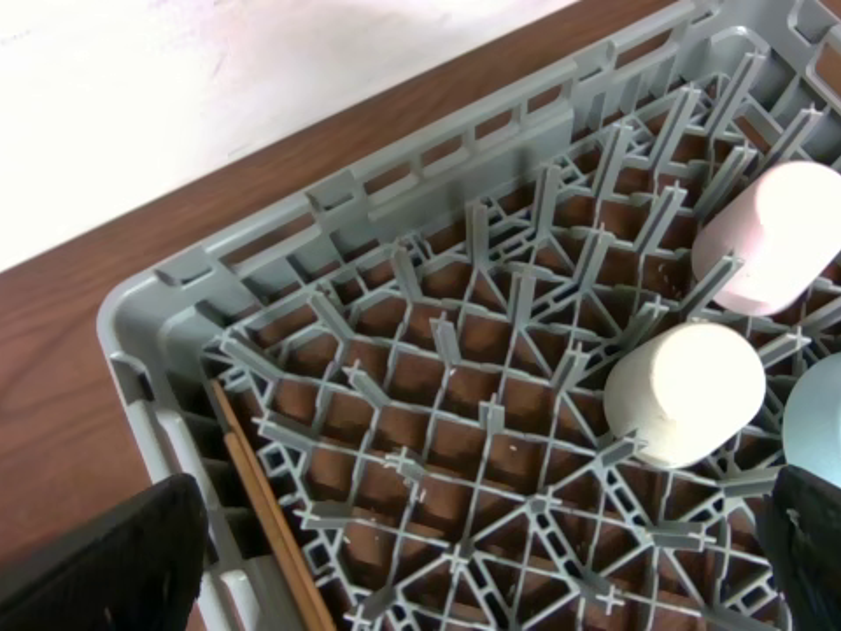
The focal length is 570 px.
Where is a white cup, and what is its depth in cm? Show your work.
Position in the image: (684, 386)
Opposite edges: (635, 428), (748, 343)
Apparent span = √((748 - 635)² + (428 - 343)²) = 141 px
Physical span ≈ 7.2 cm
Depth = focal length · physical span / apparent span = 570 · 7.2 / 141 = 29.1 cm
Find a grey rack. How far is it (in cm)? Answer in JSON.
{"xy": [407, 314], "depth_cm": 39.6}
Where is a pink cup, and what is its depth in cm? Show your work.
Position in the image: (785, 226)
Opposite edges: (739, 196), (814, 275)
Apparent span = √((814 - 739)² + (275 - 196)²) = 109 px
Physical span ≈ 6.2 cm
Depth = focal length · physical span / apparent span = 570 · 6.2 / 109 = 32.4 cm
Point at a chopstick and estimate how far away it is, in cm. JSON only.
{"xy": [275, 526], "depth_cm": 33.9}
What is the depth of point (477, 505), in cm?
35.8
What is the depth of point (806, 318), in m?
0.374
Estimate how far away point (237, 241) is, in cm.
33.1
